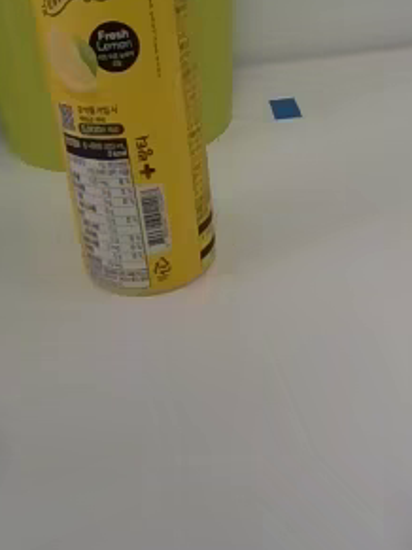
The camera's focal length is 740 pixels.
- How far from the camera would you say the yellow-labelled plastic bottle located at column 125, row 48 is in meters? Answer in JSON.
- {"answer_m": 0.274}
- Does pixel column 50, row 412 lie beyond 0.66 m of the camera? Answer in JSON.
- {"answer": false}
